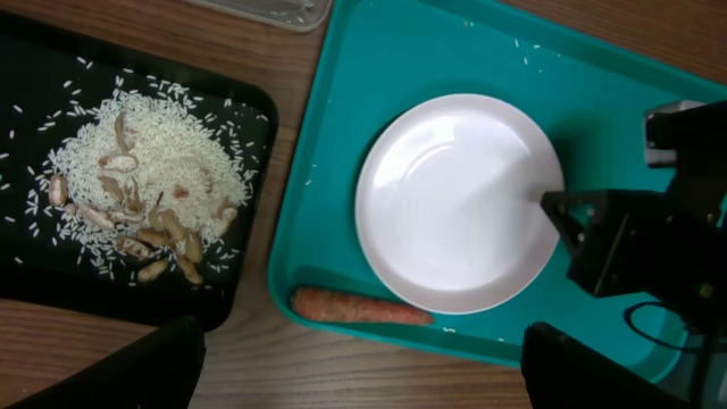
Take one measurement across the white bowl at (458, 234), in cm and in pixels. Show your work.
Physical span ≈ 19.2 cm
Opposite edges: (459, 94), (459, 312)
Span in the image = 312 − 94 = 218 px
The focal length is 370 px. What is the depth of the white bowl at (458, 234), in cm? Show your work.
Depth = focal length × physical span ÷ span in the image = 370 × 19.2 ÷ 218 = 32.6 cm
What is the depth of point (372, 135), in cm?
31.7
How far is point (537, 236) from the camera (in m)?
0.341
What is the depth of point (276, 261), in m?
0.305
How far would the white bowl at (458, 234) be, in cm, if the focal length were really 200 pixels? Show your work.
Depth = focal length × physical span ÷ span in the image = 200 × 19.2 ÷ 218 = 17.6 cm
